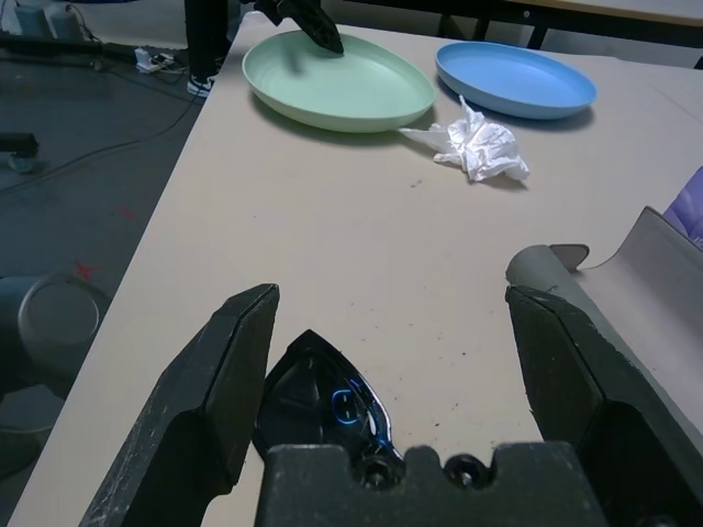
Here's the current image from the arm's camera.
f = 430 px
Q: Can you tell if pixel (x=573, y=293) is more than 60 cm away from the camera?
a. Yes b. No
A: b. No
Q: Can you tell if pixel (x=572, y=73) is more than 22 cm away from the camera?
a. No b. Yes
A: b. Yes
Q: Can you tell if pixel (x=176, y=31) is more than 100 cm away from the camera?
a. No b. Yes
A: b. Yes
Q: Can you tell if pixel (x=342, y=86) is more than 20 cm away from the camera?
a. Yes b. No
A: a. Yes
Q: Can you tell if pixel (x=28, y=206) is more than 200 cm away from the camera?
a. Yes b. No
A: b. No
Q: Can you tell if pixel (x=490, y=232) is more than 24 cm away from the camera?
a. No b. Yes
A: b. Yes
